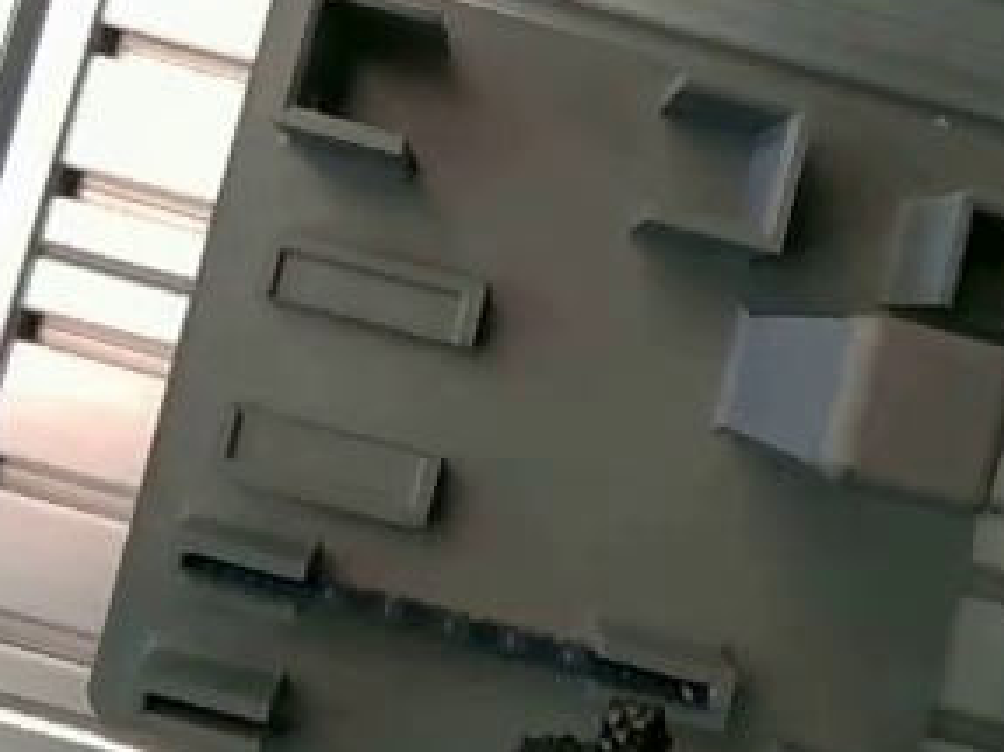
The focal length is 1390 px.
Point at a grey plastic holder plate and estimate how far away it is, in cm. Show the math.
Pixel: (446, 515)
Opposite edges: (182, 335), (970, 542)
Size in the image = sqrt((970 - 182)^2 + (542 - 335)^2) = 815 px
Real size ≈ 21.7 cm
Depth = focal length * real size / size in the image = 1390 * 21.7 / 815 = 37.0 cm
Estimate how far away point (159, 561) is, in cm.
36.4
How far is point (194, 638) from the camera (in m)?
0.362
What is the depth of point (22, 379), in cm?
37.2
